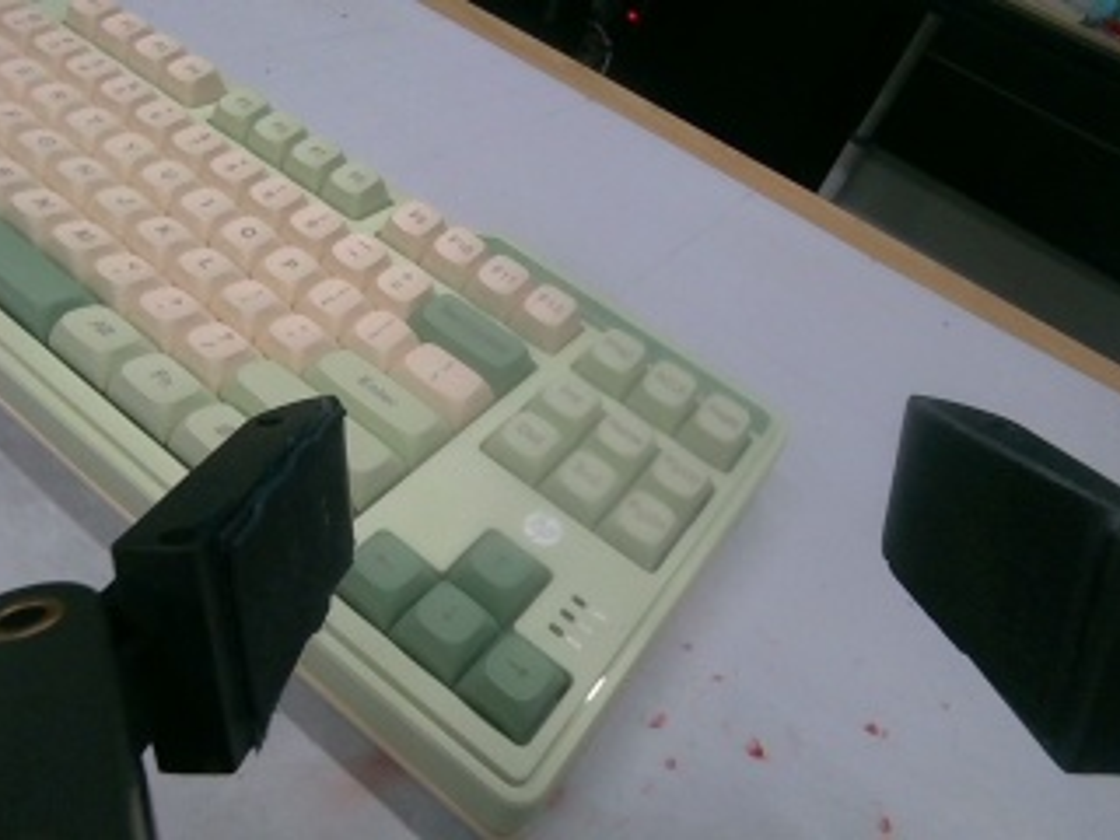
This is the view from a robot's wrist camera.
What's the actual width across one of the arrow keys?

I'd put it at 1.7 cm.

distance camera the arrow keys

It's roughly 16.6 cm from the lens.

